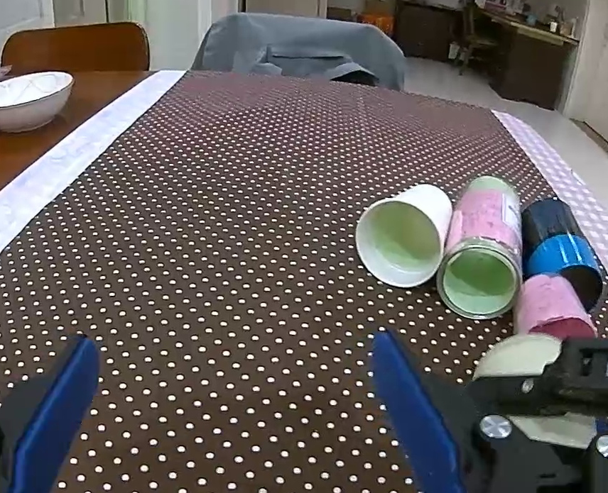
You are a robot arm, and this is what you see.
(1) What is the depth value of point column 39, row 477, in centimeters?
Solution: 6.5 centimetres.
(2) What is the depth value of point column 466, row 177, in centimeters?
Solution: 53.3 centimetres.
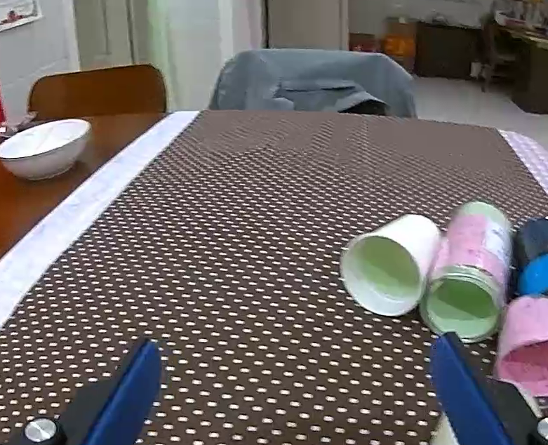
(3) What is the depth value of point column 222, row 257, in centimeters?
Solution: 43.8 centimetres.
(4) What is the depth value of point column 325, row 188, in centimeters?
Solution: 56.1 centimetres.
